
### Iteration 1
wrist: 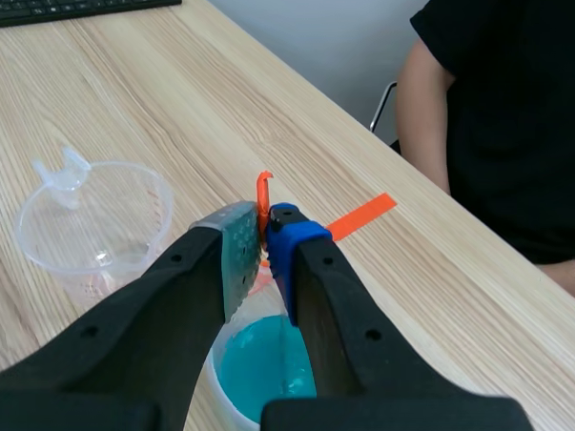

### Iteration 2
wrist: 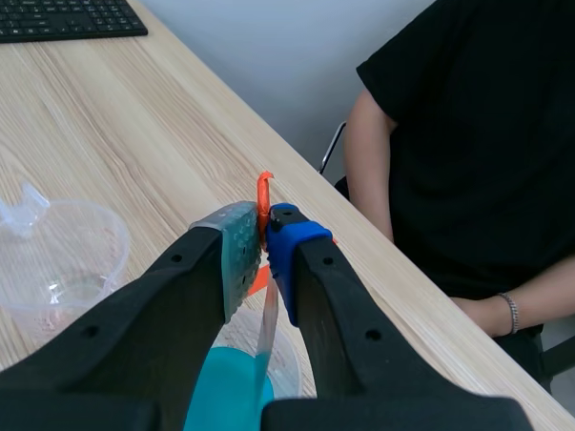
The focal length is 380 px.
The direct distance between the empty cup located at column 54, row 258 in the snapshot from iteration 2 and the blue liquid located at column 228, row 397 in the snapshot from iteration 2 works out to 20 centimetres.
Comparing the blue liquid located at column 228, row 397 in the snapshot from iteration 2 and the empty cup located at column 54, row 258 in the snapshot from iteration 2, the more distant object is the empty cup.
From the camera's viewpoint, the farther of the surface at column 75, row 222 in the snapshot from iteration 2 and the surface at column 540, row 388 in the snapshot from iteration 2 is the surface at column 540, row 388 in the snapshot from iteration 2.
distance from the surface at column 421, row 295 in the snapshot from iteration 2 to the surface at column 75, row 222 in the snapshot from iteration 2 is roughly 36 centimetres
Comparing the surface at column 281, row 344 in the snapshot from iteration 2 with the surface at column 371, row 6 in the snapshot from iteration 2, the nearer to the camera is the surface at column 281, row 344 in the snapshot from iteration 2.
